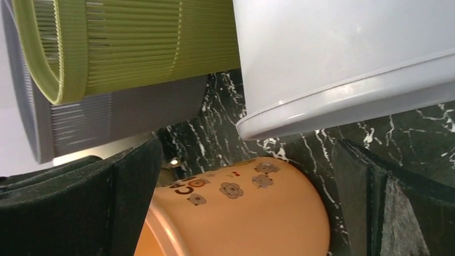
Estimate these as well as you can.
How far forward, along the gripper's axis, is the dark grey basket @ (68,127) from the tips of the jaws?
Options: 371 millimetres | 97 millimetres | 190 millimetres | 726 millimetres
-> 190 millimetres
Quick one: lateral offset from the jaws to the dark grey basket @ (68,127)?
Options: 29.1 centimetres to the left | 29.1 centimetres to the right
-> 29.1 centimetres to the left
